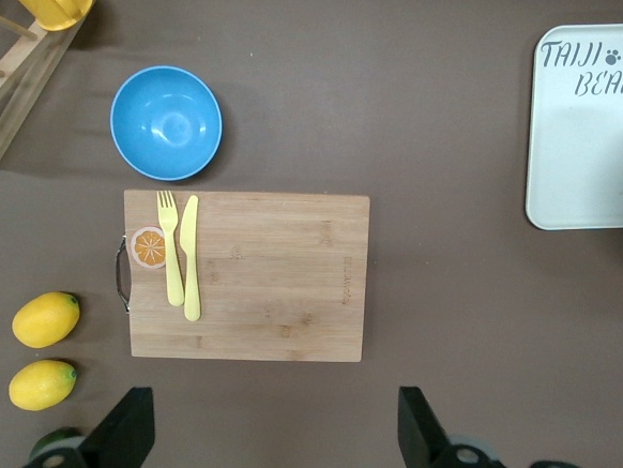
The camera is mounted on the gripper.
Please report the distance between the lens and the point at 185,325. In cm, please. Roughly is fine. Answer in a sentence. Along the camera's viewing axis, the point at 185,325 is 58 cm out.
Which is closer to where the photo was taken from, the point at 156,444 or the point at 156,19? Answer in a sentence. Of the two, the point at 156,444 and the point at 156,19, the one nearest the camera is the point at 156,19.
Let me know whether the point at 91,373 is farther from the camera than 100 cm. no
Looking at this photo, what's the depth of the point at 511,259 (cm)? Roughly is fine. Answer in a sentence. The distance from the camera to the point at 511,259 is 59 cm.
Depth reading at the point at 302,288 (cm)? Roughly is fine. Answer in a sentence. The distance between the lens and the point at 302,288 is 57 cm.
